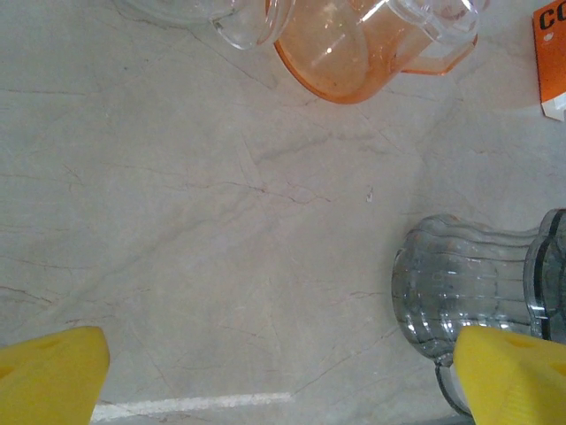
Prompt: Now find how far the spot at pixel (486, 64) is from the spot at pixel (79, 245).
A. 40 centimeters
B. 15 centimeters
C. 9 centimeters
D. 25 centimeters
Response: A.

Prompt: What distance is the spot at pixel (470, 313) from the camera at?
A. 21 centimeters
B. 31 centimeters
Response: A.

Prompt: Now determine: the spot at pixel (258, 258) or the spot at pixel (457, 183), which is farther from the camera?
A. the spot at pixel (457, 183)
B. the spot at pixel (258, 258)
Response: A.

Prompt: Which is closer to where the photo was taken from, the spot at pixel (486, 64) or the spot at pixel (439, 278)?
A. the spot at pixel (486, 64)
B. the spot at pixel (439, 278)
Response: B.

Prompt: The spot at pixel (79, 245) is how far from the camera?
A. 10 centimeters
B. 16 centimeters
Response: B.

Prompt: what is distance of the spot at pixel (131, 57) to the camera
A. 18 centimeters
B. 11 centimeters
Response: A.

